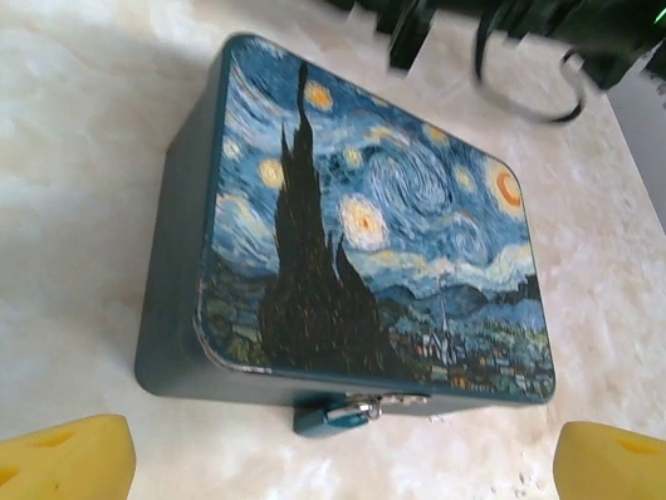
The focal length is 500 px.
Query: Is the spot at (626,182) farther from the camera than the spot at (401,147)?
Result: Yes.
Query: Quick one: depth of the spot at (285,224) (centimetres)? Leave out the unit.
Result: 16.7
Query: Which of the two, the spot at (515,381) or the spot at (544,186), is further from the camera?
Result: spot at (544,186)
